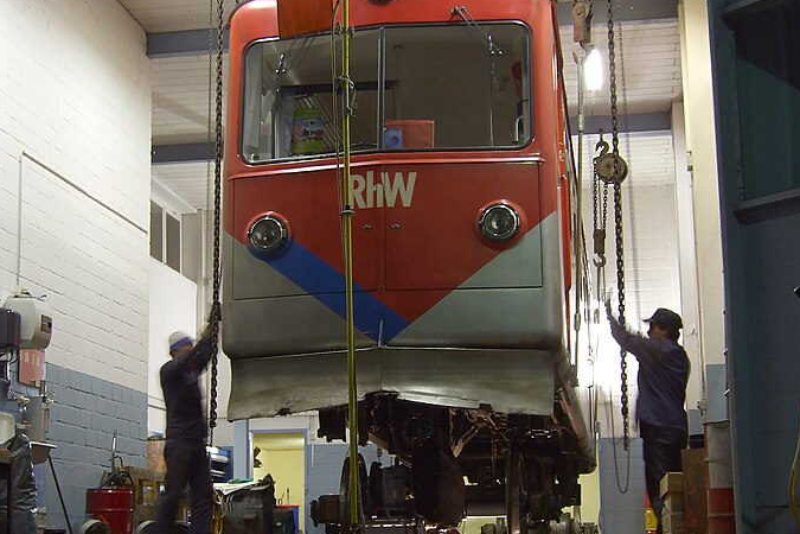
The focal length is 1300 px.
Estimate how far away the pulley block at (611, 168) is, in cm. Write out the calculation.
Edge pixels: (594, 168), (628, 168)
Real size: about 25.6 cm
Size in pixels = 628 - 594 = 34 px
Depth = focal length * real size / size in pixels = 1300 * 25.6 / 34 = 978.8 cm
